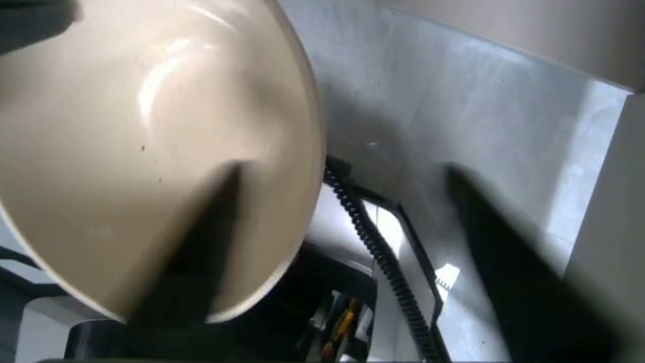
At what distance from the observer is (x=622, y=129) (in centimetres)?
47.5

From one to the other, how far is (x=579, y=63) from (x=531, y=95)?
0.374ft

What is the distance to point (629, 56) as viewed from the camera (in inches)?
18.16

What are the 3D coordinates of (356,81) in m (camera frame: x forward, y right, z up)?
(0.651, 0.064, 0.189)

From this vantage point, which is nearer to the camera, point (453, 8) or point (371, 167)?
point (453, 8)

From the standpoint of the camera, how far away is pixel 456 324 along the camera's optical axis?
0.687 meters

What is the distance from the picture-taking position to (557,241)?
643mm

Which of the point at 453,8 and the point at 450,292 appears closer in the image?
the point at 453,8

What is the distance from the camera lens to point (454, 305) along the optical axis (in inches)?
26.84

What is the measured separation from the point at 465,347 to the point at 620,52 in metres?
0.578

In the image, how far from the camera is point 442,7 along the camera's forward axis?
500 mm

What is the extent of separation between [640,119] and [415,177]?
0.331 meters

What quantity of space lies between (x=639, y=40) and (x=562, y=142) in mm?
184

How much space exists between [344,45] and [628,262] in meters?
0.528

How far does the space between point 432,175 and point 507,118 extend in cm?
16.2

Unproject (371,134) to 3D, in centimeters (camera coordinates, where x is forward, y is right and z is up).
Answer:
(67.1, 9.6, 9.0)

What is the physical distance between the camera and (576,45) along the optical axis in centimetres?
47.3

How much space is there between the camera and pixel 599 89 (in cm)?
56.9

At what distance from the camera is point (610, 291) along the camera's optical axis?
16.98 inches

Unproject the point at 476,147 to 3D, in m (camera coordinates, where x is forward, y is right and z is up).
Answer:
(0.631, 0.283, 0.062)
